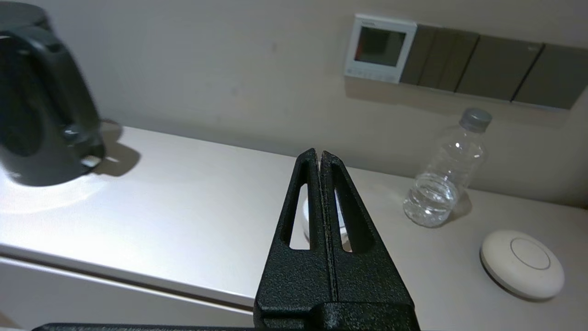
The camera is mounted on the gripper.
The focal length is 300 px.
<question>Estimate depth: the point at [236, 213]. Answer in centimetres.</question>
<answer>45.8</answer>
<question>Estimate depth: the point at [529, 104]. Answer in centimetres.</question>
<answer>43.5</answer>
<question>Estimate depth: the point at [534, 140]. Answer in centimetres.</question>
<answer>48.0</answer>
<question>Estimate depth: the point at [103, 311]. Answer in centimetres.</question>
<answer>44.1</answer>
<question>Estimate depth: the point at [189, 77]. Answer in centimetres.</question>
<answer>52.8</answer>
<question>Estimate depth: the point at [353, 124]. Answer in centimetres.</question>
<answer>52.6</answer>
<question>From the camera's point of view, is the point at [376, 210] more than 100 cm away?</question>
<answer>Nope</answer>
